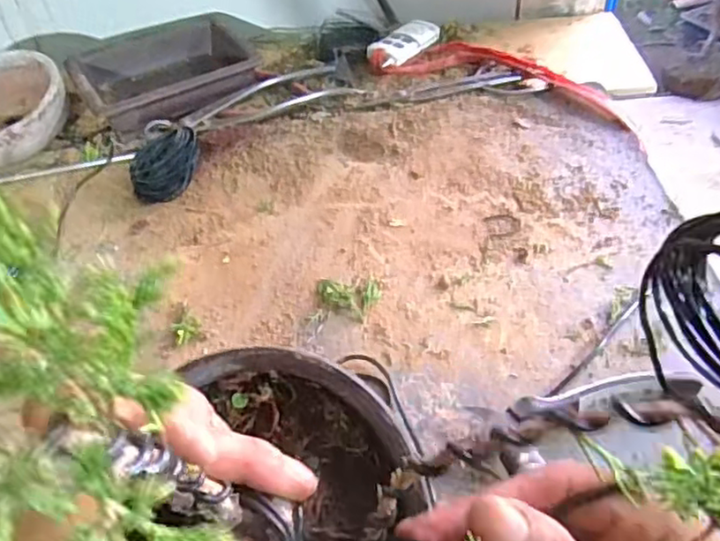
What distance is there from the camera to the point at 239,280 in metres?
0.511

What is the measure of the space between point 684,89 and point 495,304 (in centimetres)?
161.5

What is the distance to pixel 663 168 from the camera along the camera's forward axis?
153.4 cm

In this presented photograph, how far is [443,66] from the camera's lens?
0.676m

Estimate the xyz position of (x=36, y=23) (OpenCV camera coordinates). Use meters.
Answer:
(-0.359, -0.274, 0.723)

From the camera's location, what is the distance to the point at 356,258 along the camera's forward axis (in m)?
0.514

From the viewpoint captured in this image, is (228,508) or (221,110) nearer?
(228,508)

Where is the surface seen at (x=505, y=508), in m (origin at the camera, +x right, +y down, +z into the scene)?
(0.047, 0.078, 0.219)

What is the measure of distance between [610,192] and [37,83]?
551 millimetres

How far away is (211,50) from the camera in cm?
71.3

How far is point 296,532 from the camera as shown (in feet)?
0.828

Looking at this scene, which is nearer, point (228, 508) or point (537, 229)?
point (228, 508)

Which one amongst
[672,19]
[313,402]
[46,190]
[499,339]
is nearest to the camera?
[313,402]

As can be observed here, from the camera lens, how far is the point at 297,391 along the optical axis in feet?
0.914

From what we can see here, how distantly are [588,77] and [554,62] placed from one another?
0.041 meters

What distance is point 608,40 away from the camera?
0.697 m

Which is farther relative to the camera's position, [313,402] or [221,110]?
[221,110]

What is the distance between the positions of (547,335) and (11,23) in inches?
25.90

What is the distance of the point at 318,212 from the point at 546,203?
7.33 inches

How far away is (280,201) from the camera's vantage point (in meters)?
0.566

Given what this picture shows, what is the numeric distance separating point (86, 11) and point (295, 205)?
375mm

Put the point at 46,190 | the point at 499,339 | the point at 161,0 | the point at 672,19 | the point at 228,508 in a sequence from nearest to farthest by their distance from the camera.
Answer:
the point at 228,508 < the point at 499,339 < the point at 46,190 < the point at 161,0 < the point at 672,19

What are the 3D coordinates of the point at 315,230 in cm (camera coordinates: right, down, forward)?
(-3.6, -3.2, 53.9)
